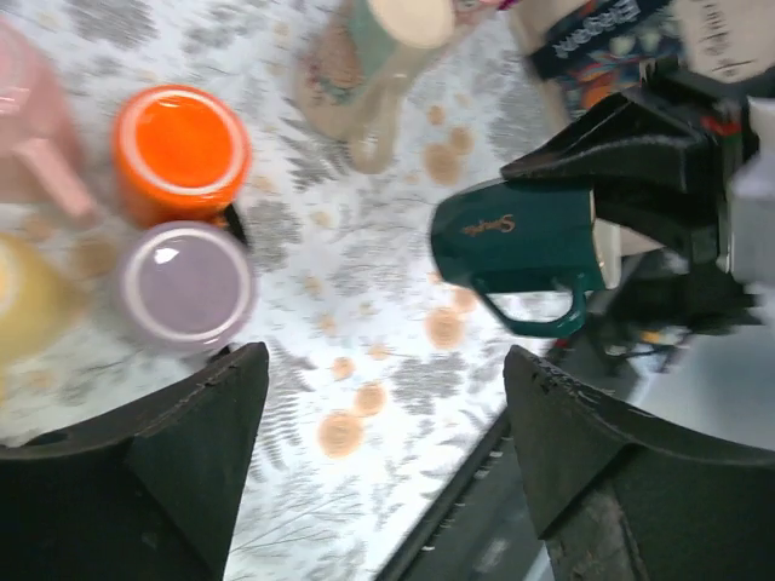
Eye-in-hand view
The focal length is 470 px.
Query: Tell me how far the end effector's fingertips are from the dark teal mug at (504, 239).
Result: 16.3 centimetres.
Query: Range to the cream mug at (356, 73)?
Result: 36.0 centimetres.
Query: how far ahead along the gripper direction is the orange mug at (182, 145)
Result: 18.4 centimetres.
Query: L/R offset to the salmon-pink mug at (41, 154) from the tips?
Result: 19.6 centimetres to the left.
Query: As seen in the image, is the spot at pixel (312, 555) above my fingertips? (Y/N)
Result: N.
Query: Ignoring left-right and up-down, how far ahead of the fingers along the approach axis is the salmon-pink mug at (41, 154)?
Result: 14.9 centimetres.
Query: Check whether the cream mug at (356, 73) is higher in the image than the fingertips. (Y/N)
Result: Y.
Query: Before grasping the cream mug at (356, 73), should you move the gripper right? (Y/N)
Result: N.
